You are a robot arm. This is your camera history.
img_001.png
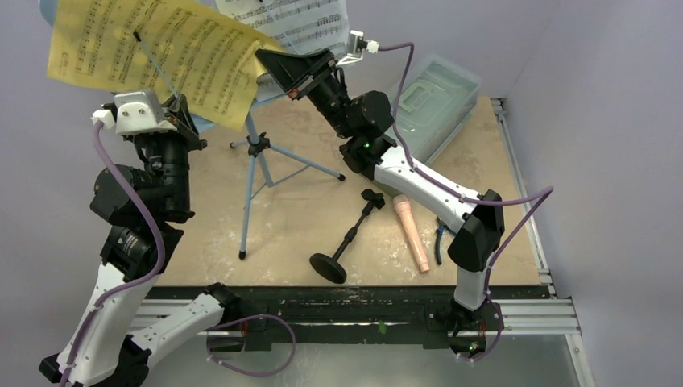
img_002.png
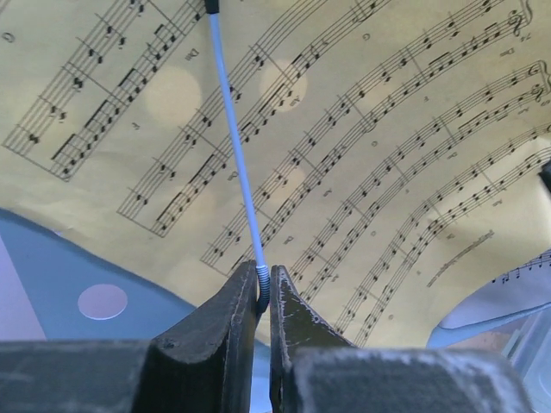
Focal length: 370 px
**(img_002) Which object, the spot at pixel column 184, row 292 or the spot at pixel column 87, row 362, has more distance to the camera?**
The spot at pixel column 184, row 292

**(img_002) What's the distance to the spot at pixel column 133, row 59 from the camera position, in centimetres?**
Approximately 12.8 centimeters

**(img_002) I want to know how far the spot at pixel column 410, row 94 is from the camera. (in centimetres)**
Approximately 16.3 centimeters

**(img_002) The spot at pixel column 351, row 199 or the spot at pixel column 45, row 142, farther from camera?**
The spot at pixel column 351, row 199

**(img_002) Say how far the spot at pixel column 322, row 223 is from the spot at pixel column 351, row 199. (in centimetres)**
Approximately 1.9 centimeters

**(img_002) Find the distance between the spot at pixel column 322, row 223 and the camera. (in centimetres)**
Approximately 18.0 centimeters

